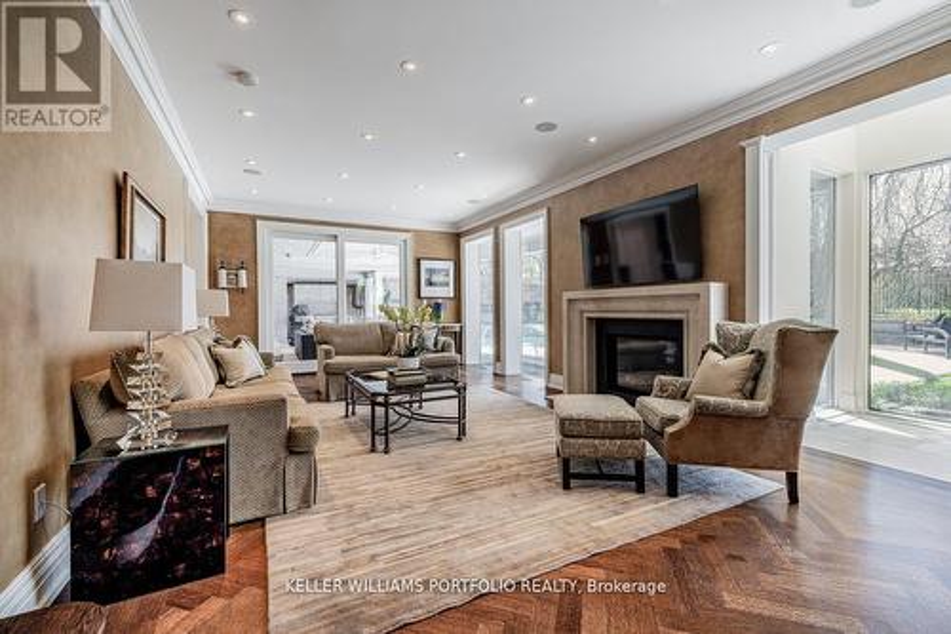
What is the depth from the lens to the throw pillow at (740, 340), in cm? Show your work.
Edges: (715, 326), (759, 326)
Physical size across the line of sight ≈ 31.2 cm
Size in pixels = 759 − 715 = 44 px
Focal length ≈ 430 px
Distance from the camera = focal length × physical size ÷ size in pixels = 430 × 31.2 ÷ 44 = 304.9 cm
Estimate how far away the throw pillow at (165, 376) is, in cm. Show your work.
Edges: (108, 382), (178, 383)
Physical size across the line of sight ≈ 32.2 cm
Size in pixels = √((178 − 108)² + (383 − 382)²) = 70 px
Distance from the camera = focal length × physical size ÷ size in pixels = 430 × 32.2 ÷ 70 = 197.8 cm
